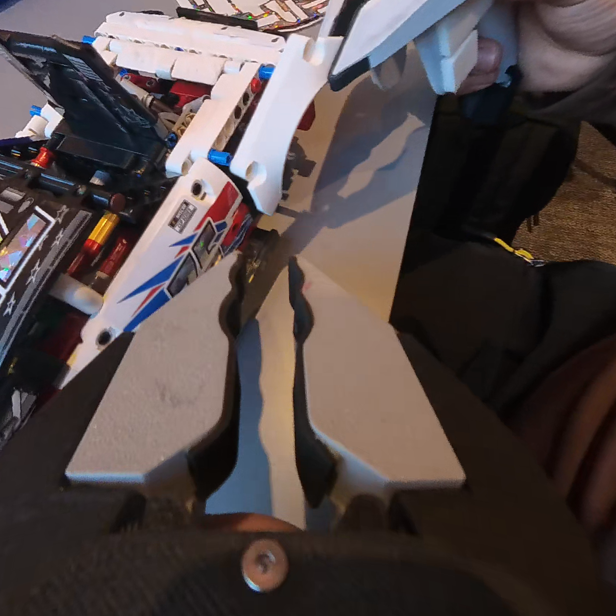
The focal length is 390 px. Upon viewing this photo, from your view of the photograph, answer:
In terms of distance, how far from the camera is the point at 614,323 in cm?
24.9

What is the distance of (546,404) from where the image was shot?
212 mm

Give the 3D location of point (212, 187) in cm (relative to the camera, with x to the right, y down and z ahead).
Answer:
(-3.8, -4.7, 14.6)

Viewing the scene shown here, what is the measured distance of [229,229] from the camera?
15.8 cm

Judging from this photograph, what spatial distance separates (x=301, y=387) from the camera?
8.2cm

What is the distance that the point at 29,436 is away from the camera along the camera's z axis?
6.6 cm

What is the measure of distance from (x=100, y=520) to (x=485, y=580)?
0.053 m

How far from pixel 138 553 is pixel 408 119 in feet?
0.829

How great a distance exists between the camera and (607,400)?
0.187 meters

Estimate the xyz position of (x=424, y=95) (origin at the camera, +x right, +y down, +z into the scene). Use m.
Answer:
(0.071, -0.134, 0.246)

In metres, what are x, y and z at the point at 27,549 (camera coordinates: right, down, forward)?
(-0.040, 0.034, 0.052)

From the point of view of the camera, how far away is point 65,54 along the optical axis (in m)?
0.108

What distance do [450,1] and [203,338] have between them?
0.500 ft

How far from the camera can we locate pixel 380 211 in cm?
20.9

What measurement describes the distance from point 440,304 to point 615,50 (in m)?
0.161

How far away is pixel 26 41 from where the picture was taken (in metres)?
0.111
